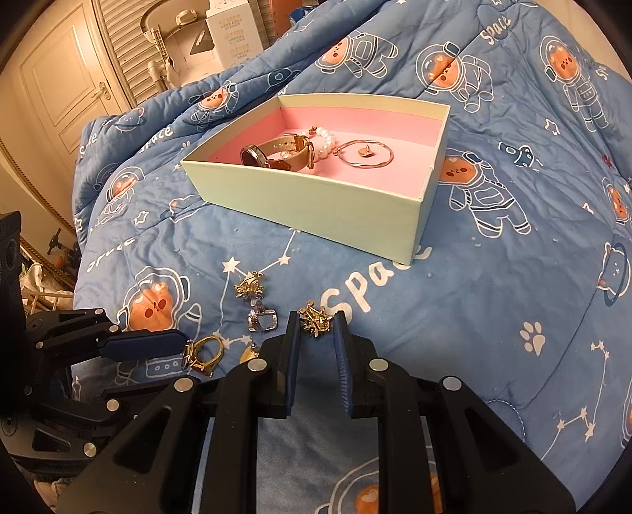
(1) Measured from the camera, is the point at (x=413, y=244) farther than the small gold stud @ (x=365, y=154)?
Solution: no
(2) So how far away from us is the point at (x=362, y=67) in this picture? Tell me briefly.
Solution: 246 mm.
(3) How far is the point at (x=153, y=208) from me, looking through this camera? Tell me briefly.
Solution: Roughly 222 mm.
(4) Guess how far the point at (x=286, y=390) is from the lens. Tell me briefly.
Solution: About 71 mm from the camera.
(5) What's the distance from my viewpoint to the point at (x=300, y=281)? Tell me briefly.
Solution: Depth: 143 mm.
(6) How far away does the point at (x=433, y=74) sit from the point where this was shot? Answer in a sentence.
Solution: Its depth is about 214 mm.
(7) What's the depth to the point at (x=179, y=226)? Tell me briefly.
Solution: Somewhere near 197 mm.
